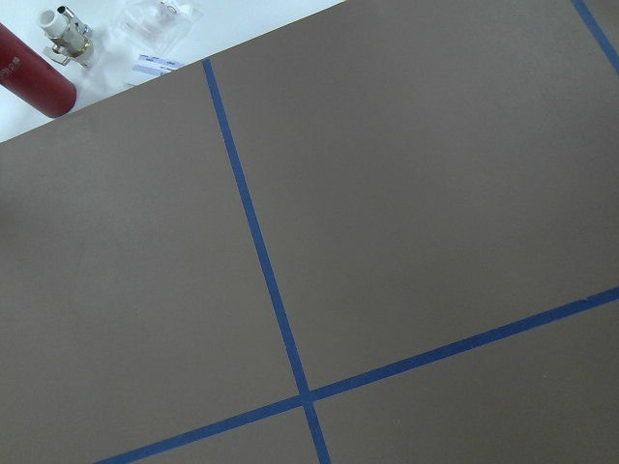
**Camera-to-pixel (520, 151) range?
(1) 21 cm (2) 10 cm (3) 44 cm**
(3) 44 cm

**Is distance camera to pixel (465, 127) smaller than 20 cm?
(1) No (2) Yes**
(1) No

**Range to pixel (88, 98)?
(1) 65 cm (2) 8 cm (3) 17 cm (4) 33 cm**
(1) 65 cm

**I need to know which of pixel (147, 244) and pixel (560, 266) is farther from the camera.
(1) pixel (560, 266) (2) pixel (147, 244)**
(2) pixel (147, 244)

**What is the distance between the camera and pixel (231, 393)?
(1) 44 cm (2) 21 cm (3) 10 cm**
(1) 44 cm

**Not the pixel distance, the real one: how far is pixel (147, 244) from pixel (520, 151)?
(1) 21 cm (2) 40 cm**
(2) 40 cm

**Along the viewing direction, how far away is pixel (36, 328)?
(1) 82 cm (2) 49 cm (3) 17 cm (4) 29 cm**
(2) 49 cm

